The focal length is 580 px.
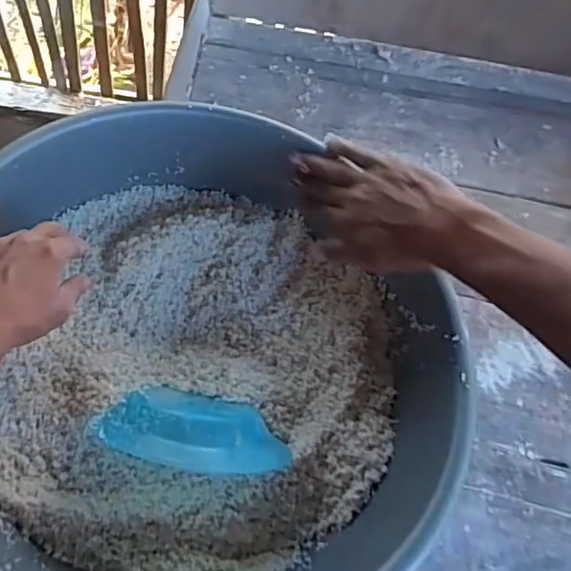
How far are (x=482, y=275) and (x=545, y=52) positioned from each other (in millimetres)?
648

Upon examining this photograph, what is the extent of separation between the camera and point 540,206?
84.0cm

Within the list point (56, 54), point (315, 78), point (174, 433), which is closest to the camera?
point (174, 433)

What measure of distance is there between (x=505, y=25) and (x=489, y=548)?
28.03 inches

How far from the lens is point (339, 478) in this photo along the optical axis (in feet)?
1.709

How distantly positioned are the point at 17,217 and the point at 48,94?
32.27 inches

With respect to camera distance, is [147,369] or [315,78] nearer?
[147,369]

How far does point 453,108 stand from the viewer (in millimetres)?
913

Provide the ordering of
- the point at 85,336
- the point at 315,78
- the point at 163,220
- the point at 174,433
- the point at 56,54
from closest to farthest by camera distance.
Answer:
the point at 174,433 → the point at 85,336 → the point at 163,220 → the point at 315,78 → the point at 56,54

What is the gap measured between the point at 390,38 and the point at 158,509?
0.770 metres

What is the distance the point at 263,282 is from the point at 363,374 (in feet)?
0.425

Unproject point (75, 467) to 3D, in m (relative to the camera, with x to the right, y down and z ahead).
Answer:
(-0.181, 0.153, 0.490)

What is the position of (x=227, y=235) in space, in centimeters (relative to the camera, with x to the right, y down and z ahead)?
(-6.4, -5.4, 60.2)

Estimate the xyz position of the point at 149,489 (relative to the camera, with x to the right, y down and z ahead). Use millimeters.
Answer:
(-118, 167, 497)

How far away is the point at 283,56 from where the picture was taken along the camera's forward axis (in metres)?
0.897

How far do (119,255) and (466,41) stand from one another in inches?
26.66

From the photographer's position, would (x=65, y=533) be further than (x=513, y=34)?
No

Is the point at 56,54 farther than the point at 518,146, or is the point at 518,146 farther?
the point at 56,54

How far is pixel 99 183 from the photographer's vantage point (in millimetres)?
584

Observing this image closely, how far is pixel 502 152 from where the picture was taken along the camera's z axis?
883 millimetres

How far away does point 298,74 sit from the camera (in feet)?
2.908

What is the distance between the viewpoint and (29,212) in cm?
53.5

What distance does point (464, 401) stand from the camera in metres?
0.480
